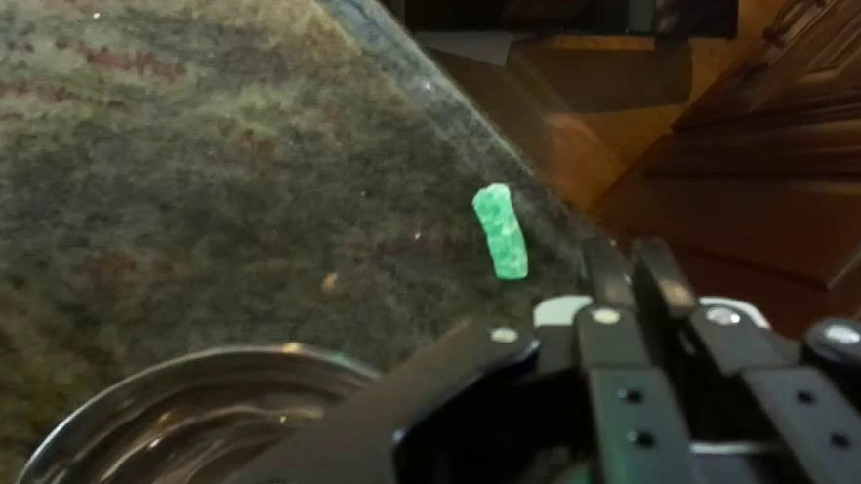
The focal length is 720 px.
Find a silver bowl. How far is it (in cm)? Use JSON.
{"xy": [157, 423], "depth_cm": 18.4}
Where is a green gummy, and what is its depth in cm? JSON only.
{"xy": [491, 202], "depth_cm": 23.0}
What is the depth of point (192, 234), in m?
0.226
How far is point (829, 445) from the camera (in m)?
0.088
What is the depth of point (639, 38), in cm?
114.9
